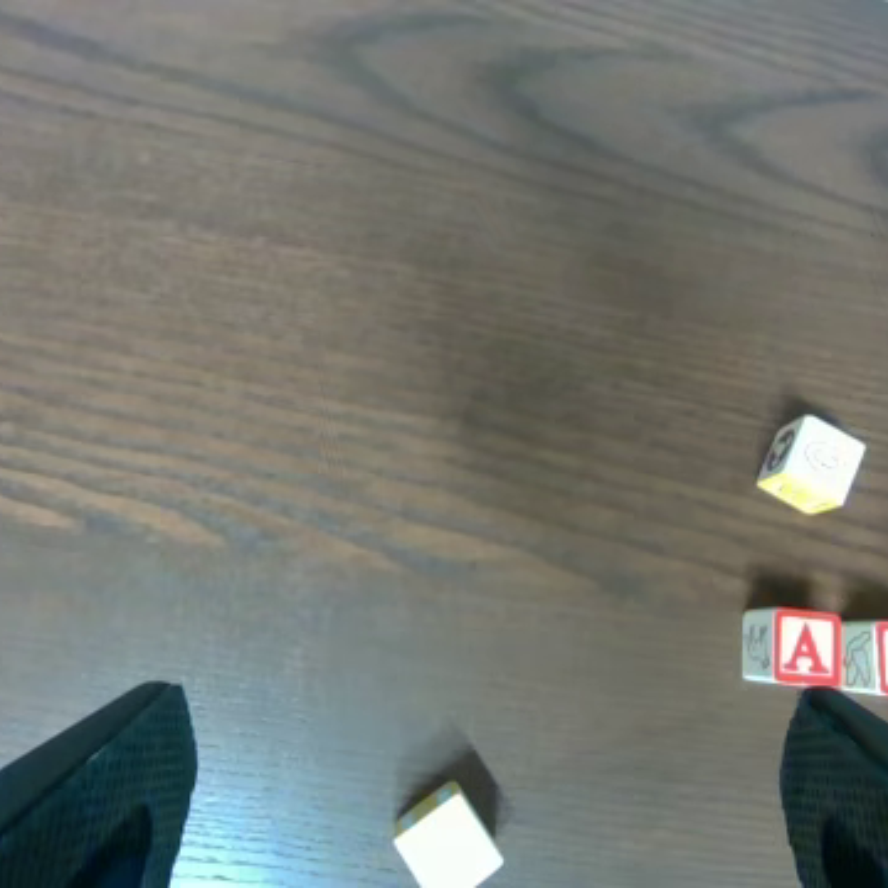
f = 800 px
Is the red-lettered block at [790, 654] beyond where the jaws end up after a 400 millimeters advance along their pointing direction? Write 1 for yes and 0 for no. 0
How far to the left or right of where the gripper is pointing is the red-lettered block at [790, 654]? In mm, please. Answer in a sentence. Lining my fingers up with the red-lettered block at [790, 654] takes a sideways move of 126 millimeters right.
